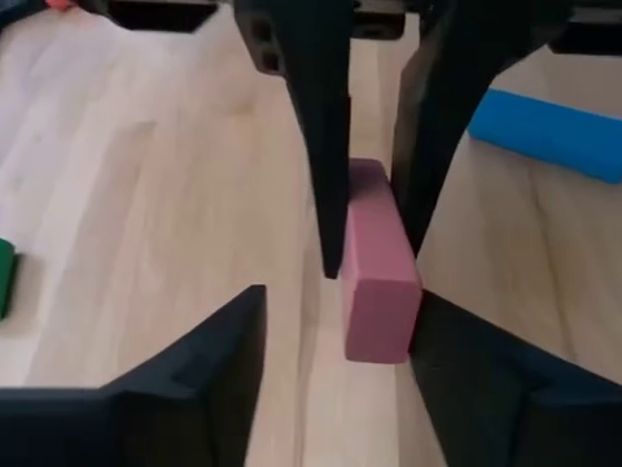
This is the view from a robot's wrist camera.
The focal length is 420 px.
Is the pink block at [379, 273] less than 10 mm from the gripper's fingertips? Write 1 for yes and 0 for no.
0
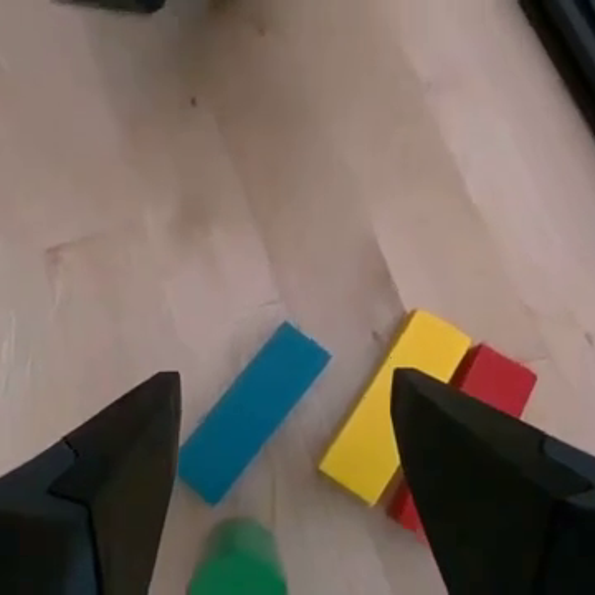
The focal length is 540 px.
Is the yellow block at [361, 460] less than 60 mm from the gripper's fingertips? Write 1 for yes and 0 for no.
0
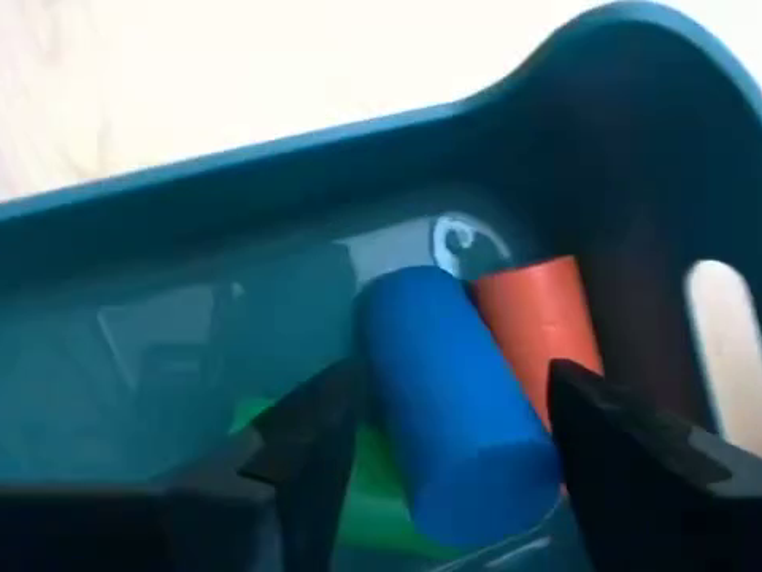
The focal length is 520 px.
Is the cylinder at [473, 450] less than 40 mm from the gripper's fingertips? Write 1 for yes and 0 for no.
1
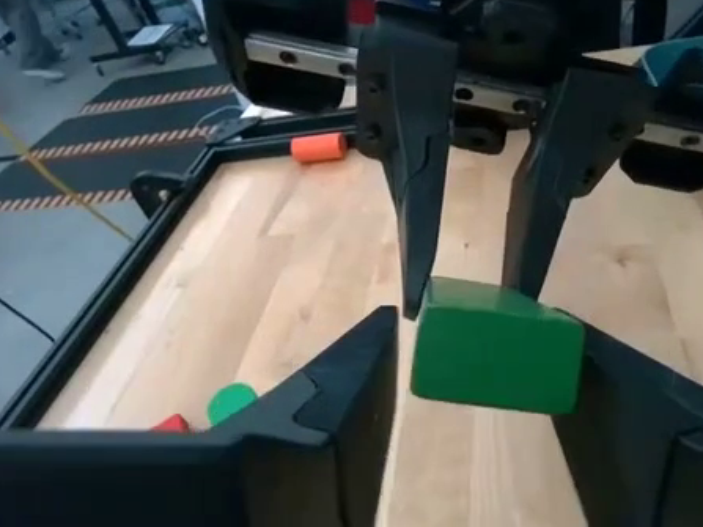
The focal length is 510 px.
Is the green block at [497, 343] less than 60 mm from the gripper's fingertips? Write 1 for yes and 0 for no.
1
